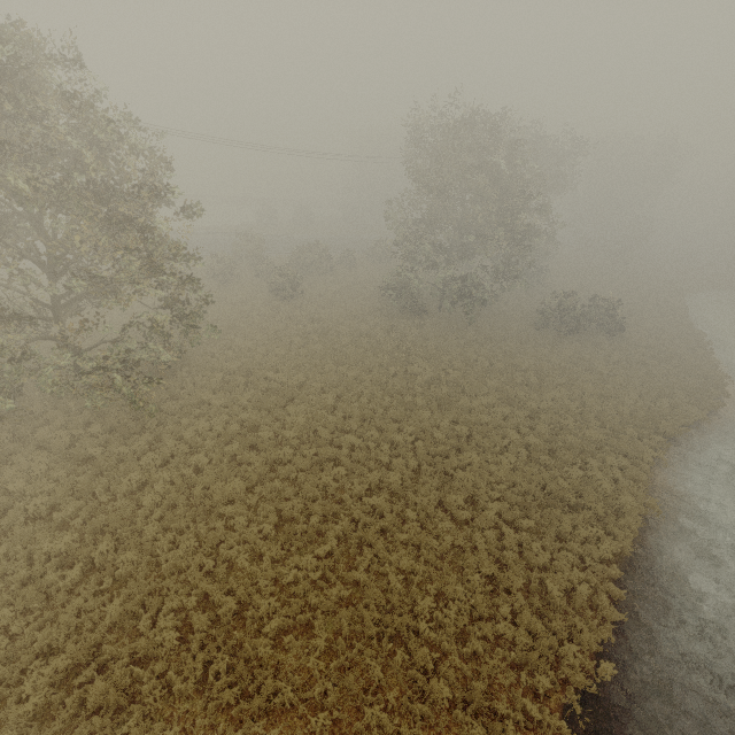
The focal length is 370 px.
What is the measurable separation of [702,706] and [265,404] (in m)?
18.0

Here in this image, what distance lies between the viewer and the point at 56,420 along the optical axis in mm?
15586

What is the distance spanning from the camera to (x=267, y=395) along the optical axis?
768 inches

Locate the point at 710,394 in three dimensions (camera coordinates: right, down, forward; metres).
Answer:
(22.53, 1.77, 24.16)

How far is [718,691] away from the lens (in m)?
10.2

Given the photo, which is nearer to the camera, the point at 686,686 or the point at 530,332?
the point at 686,686

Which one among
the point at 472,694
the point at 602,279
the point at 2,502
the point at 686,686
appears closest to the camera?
the point at 472,694

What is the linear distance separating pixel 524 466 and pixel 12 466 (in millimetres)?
20613

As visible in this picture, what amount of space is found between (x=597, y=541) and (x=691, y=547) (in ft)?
13.6

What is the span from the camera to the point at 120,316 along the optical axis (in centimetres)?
2467

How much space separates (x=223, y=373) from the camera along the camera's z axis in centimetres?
2092

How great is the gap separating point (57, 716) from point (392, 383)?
17.0 meters

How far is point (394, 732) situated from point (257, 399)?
13836 millimetres

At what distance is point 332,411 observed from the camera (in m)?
19.0

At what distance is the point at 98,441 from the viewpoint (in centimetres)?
1530

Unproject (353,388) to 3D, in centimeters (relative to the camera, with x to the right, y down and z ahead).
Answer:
(-79, 117, 2027)

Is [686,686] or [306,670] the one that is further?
[686,686]

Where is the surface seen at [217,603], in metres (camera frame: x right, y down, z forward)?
(-4.33, 6.82, 10.62)

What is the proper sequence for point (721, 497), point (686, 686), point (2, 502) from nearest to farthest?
point (686, 686)
point (2, 502)
point (721, 497)

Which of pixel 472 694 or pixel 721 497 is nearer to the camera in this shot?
pixel 472 694

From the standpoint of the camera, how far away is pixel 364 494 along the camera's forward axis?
46.7 feet

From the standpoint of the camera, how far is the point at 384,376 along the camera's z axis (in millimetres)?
22188
